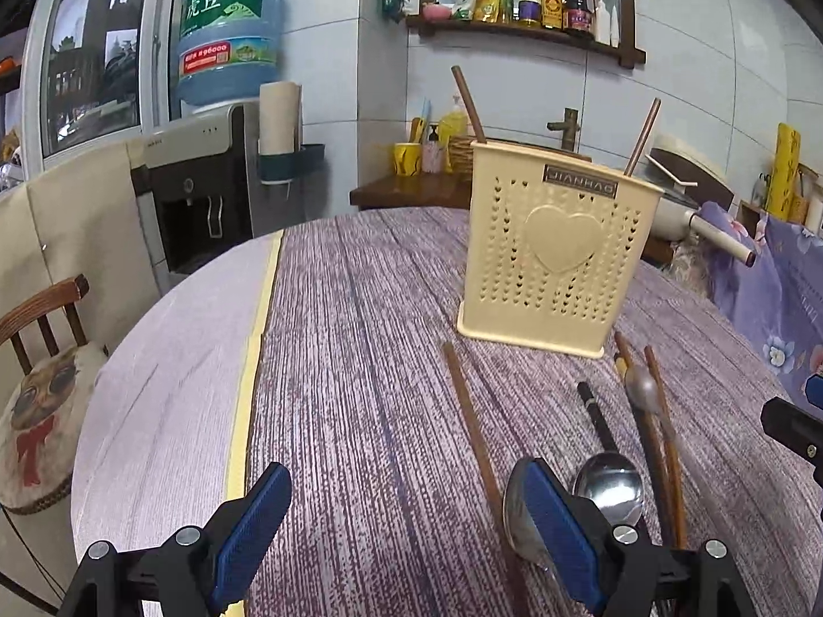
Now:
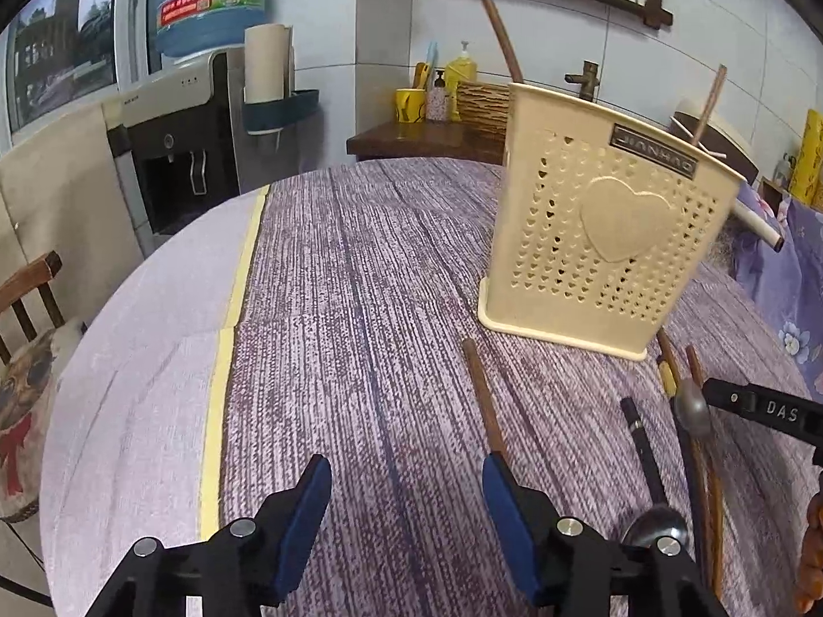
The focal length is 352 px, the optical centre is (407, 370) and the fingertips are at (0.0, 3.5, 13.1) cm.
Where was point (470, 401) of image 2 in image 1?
[448, 385]
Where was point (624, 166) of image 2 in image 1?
[557, 196]
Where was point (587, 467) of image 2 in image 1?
[545, 431]
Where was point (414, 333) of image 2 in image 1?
[405, 340]
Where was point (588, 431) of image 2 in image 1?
[547, 406]
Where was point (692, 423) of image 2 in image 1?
[644, 402]
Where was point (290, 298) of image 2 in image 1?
[306, 315]
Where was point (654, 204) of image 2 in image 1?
[585, 223]
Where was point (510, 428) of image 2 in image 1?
[480, 403]
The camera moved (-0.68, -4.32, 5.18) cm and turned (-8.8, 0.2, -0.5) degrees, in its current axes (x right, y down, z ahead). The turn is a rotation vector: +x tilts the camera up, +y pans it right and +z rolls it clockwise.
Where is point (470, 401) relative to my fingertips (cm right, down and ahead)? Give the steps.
In image 1: (448, 385)
Lens distortion: small
With the camera's turn undone = (448, 385) rotated by (8.8, -0.2, 0.5) degrees = (447, 331)
Shift in y = 331 − 401 = -70 px
Pixels from centre = 331 − 370 = -39 px
Depth = (focal length × move down − pixels from centre × move ahead) ÷ shift = (352 × (-4.32) − (-39) × 5.18) ÷ (-70) = (-1520.64 − (-202.02)) ÷ (-70) = -1318.62 ÷ (-70) = 18.8 cm
Right of the camera = (x − centre x) × depth ÷ focal length = (470 − 407) × 18.8 ÷ 352 = 3.4 cm
Down from the camera = (y − centre y) × depth ÷ focal length = (401 − 370) × 18.8 ÷ 352 = 1.7 cm
Offset = (right, down, depth) − fingertips = (3.4, 1.7, 18.8) − (0.0, 3.5, 13.1) = (3.4, -1.8, 5.7) cm
Between the fingers? no
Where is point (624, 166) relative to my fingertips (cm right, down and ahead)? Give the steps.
In image 1: (557, 196)
Lens distortion: too large to triangulate
Depth ≈ 12.7 cm
Right of the camera ≈ 10.7 cm
Down from the camera ≈ -10.0 cm
Offset = (right, down, depth) − fingertips = (10.7, -10.0, 12.7) − (0.0, 3.5, 13.1) = (10.7, -13.5, -0.4) cm
Between the fingers? no
